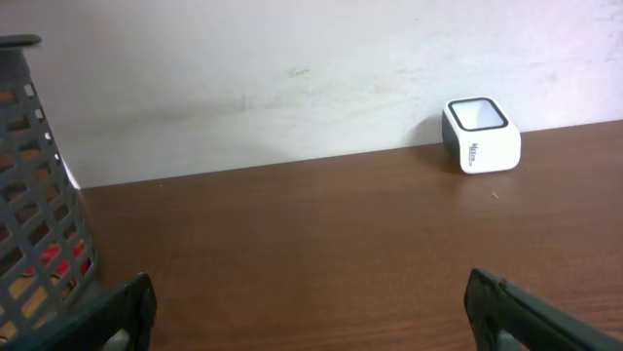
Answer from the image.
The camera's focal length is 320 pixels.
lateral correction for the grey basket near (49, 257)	left
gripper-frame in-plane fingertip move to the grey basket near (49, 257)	left: 25.9 cm and down: 13.5 cm
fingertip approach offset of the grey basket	16.9 cm
